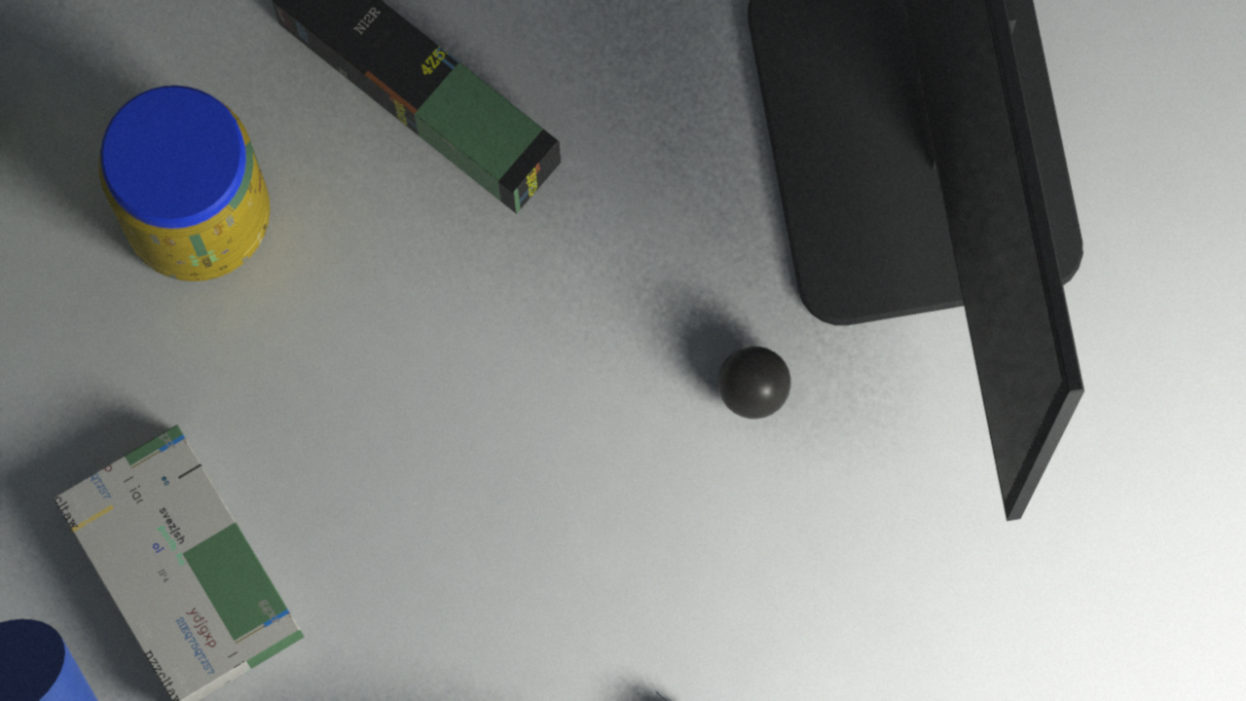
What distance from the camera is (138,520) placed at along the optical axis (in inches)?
87.18

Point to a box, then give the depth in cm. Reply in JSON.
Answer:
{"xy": [178, 568], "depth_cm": 220.8}

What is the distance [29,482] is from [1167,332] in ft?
2.205

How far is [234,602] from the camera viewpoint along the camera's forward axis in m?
2.203

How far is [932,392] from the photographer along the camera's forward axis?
7.402 ft

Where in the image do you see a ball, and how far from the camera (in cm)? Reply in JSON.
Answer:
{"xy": [753, 382], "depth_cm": 221.5}

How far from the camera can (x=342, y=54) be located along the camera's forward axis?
225.8 centimetres

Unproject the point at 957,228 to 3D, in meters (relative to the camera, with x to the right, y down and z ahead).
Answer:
(0.184, -0.067, 2.124)

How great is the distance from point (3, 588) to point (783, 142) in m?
0.526

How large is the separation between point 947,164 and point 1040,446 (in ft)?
0.769

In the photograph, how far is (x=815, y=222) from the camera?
7.448ft

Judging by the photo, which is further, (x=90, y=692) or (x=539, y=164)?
(x=539, y=164)

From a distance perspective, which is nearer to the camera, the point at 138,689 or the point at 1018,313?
the point at 1018,313

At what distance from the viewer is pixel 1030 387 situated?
6.364 feet

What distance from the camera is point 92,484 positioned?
2219mm

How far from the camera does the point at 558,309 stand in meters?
2.269

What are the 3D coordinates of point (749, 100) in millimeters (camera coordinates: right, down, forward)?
(75, -149, 2298)

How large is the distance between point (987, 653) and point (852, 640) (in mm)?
78
